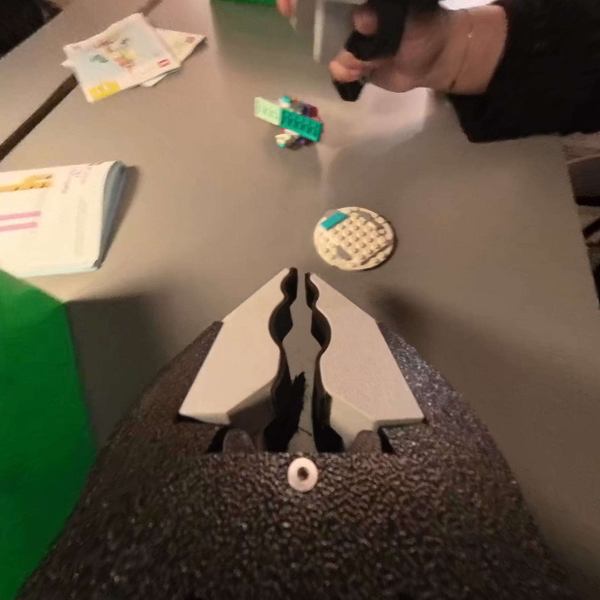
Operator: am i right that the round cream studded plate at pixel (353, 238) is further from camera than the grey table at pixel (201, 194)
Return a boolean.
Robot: False
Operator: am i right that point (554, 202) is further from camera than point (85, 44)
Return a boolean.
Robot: False
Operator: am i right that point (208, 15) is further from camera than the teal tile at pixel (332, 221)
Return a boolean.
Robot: True
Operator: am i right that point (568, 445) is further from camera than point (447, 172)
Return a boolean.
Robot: False
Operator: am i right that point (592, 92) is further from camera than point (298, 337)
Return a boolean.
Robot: True
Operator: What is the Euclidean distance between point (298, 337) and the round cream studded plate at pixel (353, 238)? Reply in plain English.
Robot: Somewhere around 0.092 metres.
